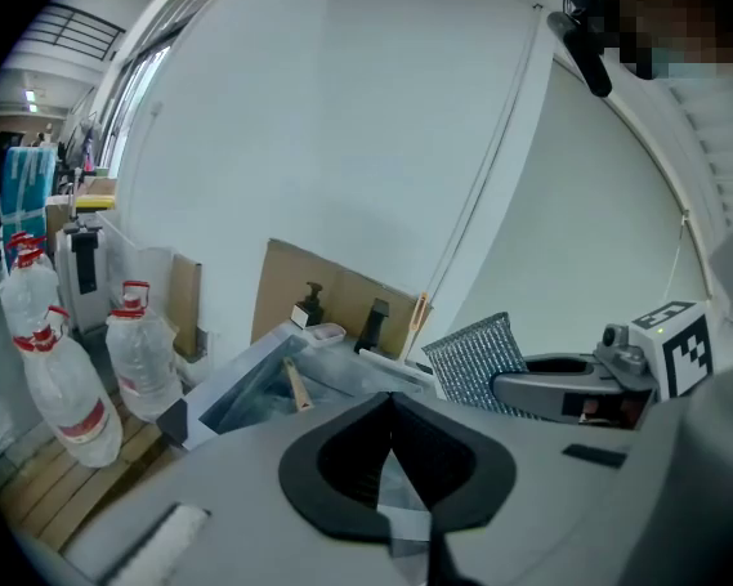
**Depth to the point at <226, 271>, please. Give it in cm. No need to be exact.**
73 centimetres

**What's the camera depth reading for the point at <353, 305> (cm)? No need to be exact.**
64 centimetres

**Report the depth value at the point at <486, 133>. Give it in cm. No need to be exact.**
47 centimetres

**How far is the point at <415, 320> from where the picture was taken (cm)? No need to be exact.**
57 centimetres

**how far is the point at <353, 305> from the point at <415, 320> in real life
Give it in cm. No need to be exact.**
21 centimetres

